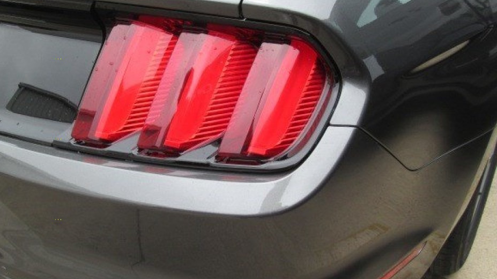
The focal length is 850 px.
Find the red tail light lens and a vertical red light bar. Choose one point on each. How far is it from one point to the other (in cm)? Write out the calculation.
Red tail light lens: pixel (204, 90), depth ≈ 127.6 cm
Vertical red light bar: pixel (124, 83), depth ≈ 131.9 cm
Offset in the image plane ≈ 12.6 cm
Depth offset = 131.9 - 127.6 = 4.3 cm
Total distance = √(offset in the image plane² + depth offset²) = √(12.6² + 4.3²) = 13.3 cm
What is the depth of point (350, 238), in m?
1.29
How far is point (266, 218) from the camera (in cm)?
123.1
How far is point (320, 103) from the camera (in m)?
1.25
